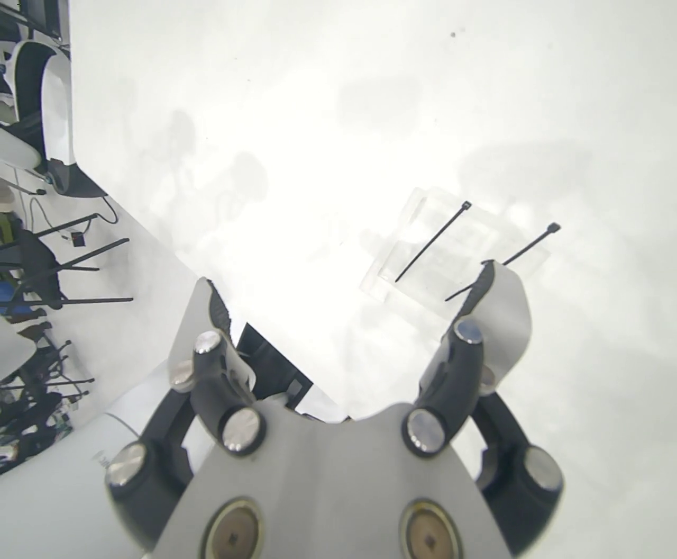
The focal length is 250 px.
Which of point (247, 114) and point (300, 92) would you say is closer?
point (300, 92)

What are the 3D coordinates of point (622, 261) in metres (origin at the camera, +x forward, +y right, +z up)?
(0.155, 0.183, 0.004)

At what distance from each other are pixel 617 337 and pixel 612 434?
78 mm

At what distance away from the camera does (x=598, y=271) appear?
0.531ft

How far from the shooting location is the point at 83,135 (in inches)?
16.62

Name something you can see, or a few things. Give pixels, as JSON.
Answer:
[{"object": "clear plastic sheet", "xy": [418, 289]}]

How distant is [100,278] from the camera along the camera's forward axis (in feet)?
7.27

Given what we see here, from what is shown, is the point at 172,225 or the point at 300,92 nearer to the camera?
the point at 300,92

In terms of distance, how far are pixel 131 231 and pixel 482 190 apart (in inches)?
93.94

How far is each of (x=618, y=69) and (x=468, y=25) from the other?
0.09 m

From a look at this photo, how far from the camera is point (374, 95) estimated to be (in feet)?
0.66

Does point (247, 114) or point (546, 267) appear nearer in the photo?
point (546, 267)

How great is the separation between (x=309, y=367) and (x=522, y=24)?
1.164 ft

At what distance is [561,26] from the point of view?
14.3 centimetres

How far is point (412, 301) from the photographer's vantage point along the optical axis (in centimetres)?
22.5

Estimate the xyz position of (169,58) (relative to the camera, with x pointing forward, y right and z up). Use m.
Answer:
(0.290, -0.214, 0.260)

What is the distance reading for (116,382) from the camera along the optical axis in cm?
271.7

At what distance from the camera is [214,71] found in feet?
0.87
